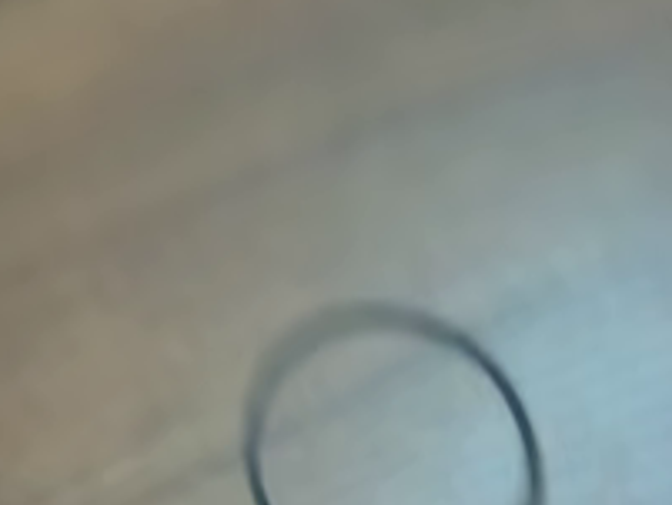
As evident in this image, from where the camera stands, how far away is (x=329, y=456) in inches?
18.00

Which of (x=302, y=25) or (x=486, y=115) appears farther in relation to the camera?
(x=302, y=25)

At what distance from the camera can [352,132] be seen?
1.626 feet

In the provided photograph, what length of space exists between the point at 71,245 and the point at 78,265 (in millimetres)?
11

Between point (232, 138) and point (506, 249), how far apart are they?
138mm

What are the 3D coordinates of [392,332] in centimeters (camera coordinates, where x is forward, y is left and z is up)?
(46.5, -2.2, -3.3)

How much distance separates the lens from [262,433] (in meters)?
0.47

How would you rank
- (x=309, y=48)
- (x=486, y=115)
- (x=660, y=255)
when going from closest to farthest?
(x=660, y=255), (x=486, y=115), (x=309, y=48)

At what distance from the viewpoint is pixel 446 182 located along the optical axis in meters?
0.48

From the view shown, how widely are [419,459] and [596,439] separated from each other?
0.224ft

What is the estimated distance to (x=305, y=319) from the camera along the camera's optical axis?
47.7 cm

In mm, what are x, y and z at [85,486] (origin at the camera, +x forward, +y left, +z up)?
(481, 113, -105)

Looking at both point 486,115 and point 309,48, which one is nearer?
point 486,115

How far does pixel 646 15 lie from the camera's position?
0.47 m

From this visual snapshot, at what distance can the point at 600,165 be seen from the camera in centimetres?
46.3

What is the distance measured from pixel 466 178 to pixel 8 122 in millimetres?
240

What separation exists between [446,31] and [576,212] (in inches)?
4.06

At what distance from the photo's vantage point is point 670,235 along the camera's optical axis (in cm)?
44.7

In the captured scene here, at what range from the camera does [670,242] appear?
17.58 inches

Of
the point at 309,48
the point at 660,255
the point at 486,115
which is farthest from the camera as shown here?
the point at 309,48

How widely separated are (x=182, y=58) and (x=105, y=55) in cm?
4.4

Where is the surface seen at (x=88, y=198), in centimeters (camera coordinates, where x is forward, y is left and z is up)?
(52.2, 12.2, 2.6)

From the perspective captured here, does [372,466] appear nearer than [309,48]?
Yes
